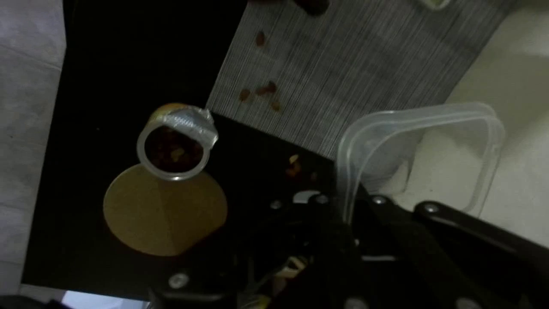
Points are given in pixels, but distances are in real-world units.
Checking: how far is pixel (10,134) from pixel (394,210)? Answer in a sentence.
They're about 149.3cm apart.

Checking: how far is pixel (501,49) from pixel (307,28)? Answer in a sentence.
They're about 27.3cm apart.

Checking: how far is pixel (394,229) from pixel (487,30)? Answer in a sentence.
They're about 48.1cm apart.

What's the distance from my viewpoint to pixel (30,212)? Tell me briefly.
Roughly 135.1cm.

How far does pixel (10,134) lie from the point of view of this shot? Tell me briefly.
Roughly 118.3cm.

